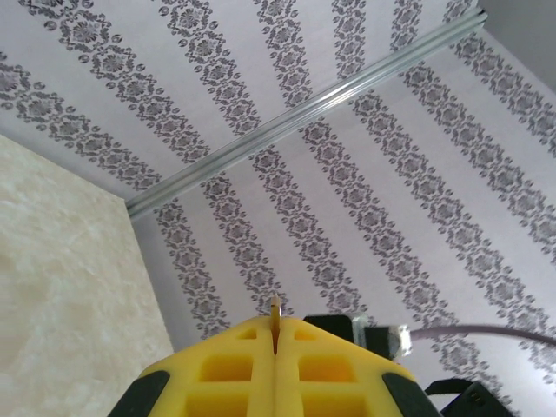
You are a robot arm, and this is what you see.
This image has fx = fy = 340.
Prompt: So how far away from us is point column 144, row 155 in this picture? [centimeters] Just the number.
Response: 72.1

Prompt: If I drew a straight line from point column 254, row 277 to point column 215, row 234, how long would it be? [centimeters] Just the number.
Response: 13.7

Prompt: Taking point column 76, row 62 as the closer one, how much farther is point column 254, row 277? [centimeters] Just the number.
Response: 25.1

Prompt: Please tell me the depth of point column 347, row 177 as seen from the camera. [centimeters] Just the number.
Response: 75.9

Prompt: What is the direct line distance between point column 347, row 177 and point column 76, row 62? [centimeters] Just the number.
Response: 54.2

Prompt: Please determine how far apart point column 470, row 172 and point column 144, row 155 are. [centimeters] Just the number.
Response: 68.2

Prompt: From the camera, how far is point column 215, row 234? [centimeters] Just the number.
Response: 78.8

